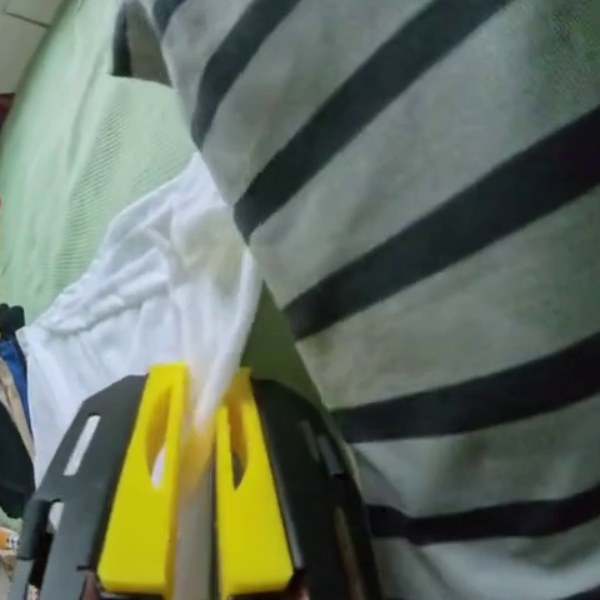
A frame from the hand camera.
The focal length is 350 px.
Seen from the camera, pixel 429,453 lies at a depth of 85 mm.
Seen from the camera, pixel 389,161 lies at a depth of 81 mm.
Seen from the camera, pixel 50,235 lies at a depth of 455 mm.
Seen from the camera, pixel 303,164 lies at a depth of 94 mm.
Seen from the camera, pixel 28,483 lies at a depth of 403 mm.
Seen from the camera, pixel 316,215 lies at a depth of 96 mm.
